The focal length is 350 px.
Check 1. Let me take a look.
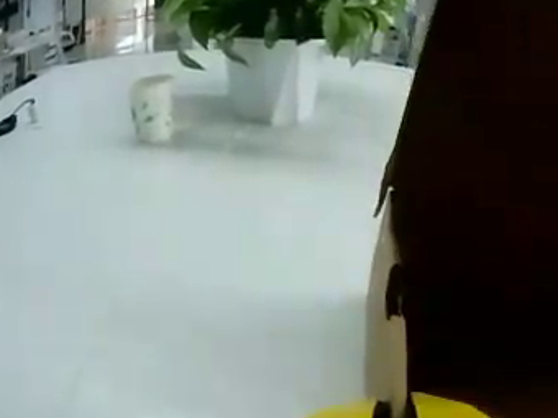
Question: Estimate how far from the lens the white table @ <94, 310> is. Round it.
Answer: 24 cm

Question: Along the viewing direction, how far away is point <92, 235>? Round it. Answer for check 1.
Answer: 31 cm

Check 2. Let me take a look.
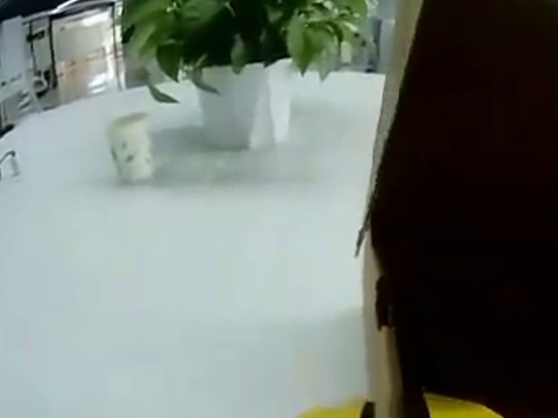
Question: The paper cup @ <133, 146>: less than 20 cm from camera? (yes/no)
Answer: no

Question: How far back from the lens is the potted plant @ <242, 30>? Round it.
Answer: 39 cm

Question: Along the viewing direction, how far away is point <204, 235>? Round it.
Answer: 35 cm

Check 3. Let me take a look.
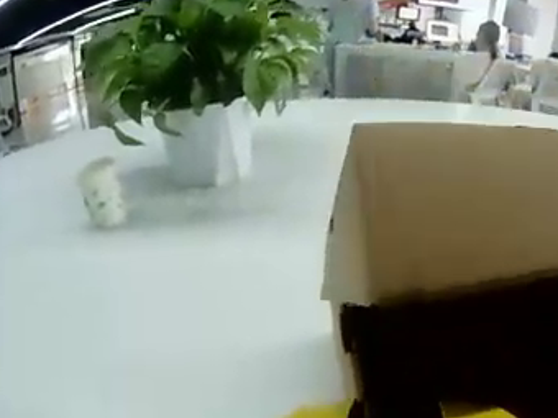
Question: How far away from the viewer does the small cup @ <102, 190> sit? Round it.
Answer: 45 cm

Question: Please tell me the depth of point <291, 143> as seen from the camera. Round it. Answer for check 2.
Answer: 52 cm

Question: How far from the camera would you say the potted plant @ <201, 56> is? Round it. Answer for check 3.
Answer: 41 cm

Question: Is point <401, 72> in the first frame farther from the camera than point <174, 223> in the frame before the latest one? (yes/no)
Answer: yes

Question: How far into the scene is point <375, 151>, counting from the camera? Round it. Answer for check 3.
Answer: 9 cm

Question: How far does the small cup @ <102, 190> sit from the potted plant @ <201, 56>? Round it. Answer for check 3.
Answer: 22 cm

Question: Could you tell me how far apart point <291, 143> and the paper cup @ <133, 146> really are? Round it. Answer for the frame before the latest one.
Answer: 23 cm

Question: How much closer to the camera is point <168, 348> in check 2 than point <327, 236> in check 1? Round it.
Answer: 6 cm

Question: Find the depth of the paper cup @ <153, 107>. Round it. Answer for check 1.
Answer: 44 cm

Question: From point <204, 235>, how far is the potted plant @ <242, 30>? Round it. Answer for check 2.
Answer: 25 cm

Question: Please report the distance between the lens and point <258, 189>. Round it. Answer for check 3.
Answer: 51 cm

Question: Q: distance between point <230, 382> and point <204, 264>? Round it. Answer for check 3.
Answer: 15 cm

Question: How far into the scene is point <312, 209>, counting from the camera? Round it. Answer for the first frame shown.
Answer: 33 cm

